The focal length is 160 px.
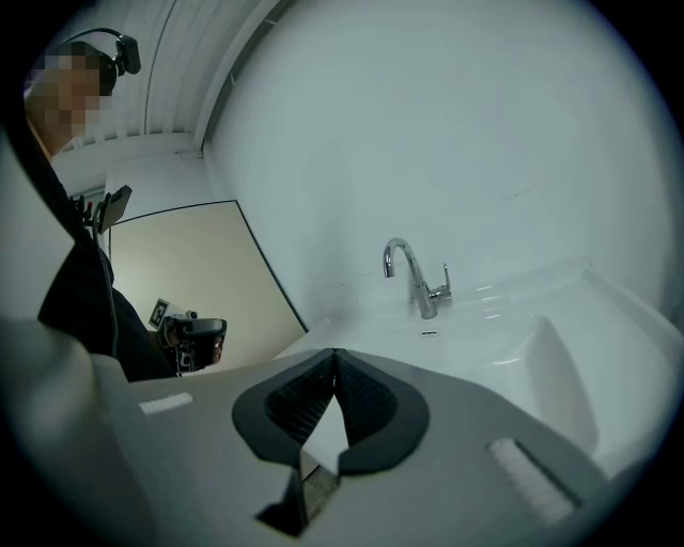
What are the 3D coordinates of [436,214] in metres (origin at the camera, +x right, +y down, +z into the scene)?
(0.299, -0.169, 0.428)

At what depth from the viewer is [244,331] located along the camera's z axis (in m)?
0.790

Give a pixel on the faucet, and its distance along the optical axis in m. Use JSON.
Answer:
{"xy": [416, 278], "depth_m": 0.456}

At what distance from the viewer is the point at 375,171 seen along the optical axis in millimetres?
493

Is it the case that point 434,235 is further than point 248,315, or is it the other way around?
point 248,315

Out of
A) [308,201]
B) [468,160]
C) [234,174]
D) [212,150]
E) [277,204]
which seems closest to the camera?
[468,160]

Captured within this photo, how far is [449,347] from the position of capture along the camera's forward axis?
0.352 metres

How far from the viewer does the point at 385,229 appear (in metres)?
0.541

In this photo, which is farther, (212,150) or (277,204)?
(212,150)

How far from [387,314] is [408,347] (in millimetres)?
192

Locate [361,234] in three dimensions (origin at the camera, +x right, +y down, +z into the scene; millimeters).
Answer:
(94, -136, 601)

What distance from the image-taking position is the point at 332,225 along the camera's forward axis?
26.24 inches

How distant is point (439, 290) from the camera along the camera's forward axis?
442 mm

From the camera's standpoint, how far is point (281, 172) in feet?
2.462

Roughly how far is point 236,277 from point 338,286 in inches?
24.77

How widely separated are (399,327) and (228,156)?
1724 millimetres

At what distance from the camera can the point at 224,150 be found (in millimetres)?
1073

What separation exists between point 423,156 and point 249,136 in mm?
1105
